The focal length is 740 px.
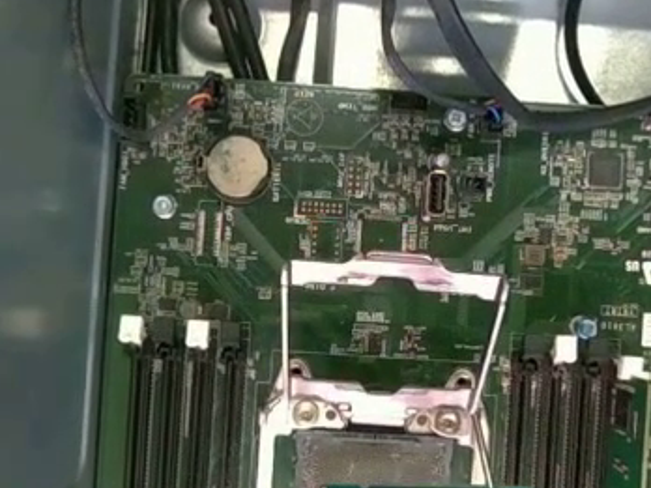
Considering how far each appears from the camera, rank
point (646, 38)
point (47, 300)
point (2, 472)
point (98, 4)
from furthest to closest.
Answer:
point (646, 38), point (98, 4), point (47, 300), point (2, 472)

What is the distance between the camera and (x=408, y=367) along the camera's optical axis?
245 millimetres

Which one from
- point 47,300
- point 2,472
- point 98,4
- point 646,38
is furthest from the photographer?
point 646,38

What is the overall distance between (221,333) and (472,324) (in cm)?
8.2

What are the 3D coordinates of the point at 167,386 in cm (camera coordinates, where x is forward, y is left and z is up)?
(24.3, 5.1, -4.6)

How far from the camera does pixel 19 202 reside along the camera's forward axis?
7.33 inches

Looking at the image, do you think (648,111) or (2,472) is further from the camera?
(648,111)

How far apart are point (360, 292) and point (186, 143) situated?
7.6 cm

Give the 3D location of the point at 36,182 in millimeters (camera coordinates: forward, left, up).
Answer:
(196, 73, 16)

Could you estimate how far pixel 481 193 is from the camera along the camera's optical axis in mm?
247

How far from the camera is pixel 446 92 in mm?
257

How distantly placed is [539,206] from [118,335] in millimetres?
142

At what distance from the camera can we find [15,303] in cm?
18.8

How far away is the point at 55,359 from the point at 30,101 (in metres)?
0.073

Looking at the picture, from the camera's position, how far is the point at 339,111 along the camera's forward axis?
0.826 feet

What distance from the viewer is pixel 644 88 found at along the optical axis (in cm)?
26.1

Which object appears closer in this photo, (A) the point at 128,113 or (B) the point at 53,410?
(B) the point at 53,410

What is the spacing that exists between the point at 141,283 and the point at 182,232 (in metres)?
0.022

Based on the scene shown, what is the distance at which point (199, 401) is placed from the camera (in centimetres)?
24.4

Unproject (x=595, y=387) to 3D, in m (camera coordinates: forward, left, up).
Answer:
(0.236, -0.089, -0.048)

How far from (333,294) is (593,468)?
0.341 ft

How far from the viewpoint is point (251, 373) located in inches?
9.71
